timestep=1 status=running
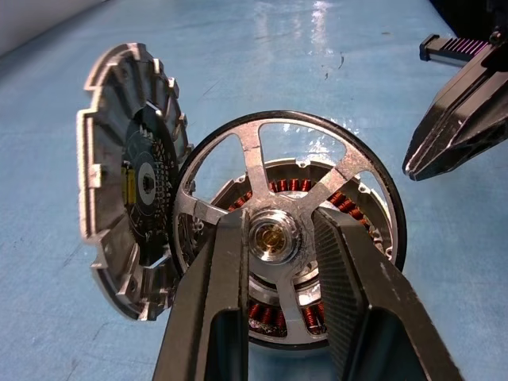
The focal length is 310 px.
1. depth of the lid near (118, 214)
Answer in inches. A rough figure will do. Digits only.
3
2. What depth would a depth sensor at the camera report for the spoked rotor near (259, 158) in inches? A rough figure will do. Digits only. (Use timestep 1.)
4
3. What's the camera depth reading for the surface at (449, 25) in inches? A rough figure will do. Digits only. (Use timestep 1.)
14
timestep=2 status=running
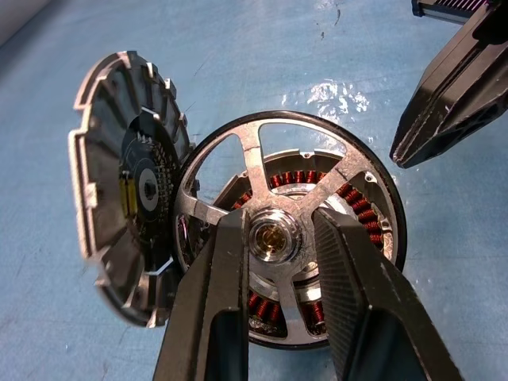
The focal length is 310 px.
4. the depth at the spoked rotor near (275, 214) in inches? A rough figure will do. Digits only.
4
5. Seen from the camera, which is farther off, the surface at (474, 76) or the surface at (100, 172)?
surface at (474, 76)
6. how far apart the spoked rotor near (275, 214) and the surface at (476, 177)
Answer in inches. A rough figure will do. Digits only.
5
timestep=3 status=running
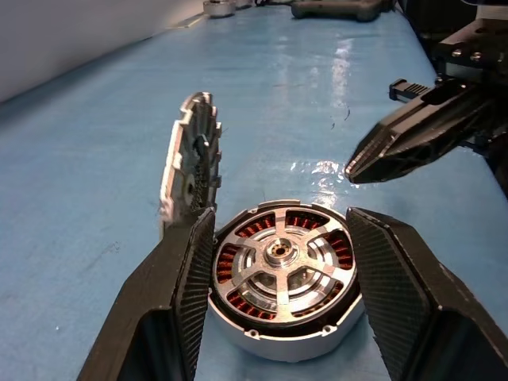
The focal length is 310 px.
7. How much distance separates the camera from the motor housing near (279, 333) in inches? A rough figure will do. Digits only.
6
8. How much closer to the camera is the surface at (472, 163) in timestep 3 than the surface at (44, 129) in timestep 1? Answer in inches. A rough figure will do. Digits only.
2
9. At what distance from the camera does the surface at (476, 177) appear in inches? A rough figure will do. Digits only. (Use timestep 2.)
7
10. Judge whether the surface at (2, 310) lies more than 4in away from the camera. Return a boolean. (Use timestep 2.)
True
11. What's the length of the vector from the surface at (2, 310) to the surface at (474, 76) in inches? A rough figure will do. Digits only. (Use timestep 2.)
11
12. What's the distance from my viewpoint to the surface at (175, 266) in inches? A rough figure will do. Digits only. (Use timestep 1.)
4
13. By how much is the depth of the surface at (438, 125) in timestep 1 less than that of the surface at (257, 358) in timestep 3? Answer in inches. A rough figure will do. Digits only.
1
